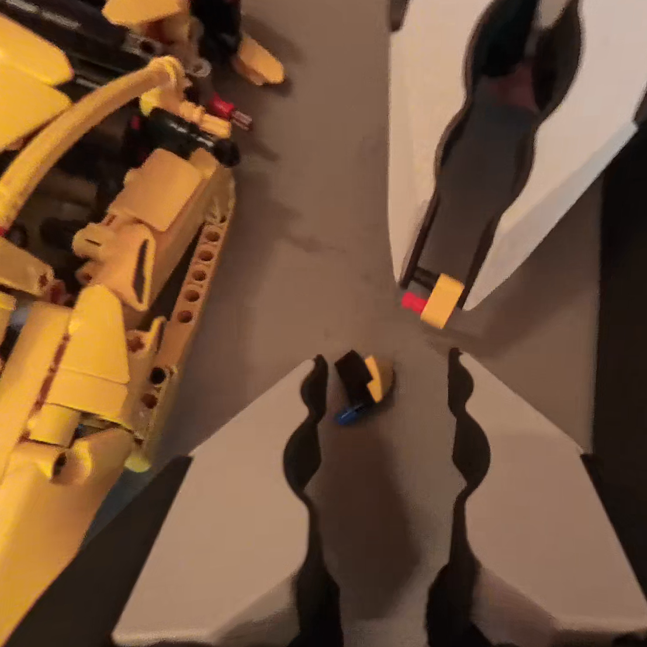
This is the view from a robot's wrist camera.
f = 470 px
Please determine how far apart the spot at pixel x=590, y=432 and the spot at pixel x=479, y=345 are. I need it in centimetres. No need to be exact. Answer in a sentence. The actual distance between the spot at pixel x=590, y=432 and the spot at pixel x=479, y=345 is close to 6 centimetres.
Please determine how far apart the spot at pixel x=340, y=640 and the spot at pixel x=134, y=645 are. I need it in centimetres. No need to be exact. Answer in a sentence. The actual distance between the spot at pixel x=340, y=640 and the spot at pixel x=134, y=645 is close to 10 centimetres.
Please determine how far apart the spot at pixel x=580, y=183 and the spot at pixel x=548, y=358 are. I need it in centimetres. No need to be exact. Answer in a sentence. The actual distance between the spot at pixel x=580, y=183 and the spot at pixel x=548, y=358 is close to 8 centimetres.
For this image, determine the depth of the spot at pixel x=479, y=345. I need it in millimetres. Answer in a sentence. The spot at pixel x=479, y=345 sits 186 millimetres from the camera.
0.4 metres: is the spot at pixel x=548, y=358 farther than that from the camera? nope
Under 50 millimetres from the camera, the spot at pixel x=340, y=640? nope
